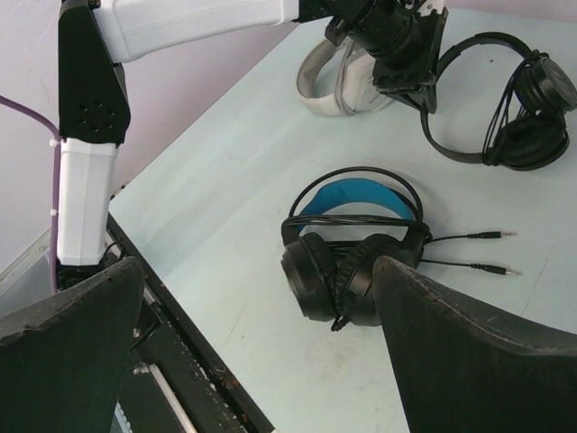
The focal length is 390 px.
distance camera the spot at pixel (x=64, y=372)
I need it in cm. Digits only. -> 8.5
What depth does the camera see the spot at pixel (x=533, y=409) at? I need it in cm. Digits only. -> 6.5
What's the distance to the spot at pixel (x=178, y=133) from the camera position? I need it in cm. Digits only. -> 88.9
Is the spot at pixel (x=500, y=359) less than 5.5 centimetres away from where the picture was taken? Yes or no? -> no
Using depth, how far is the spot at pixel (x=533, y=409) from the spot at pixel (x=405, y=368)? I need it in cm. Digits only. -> 5.5
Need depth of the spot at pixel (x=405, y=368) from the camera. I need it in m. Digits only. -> 0.118
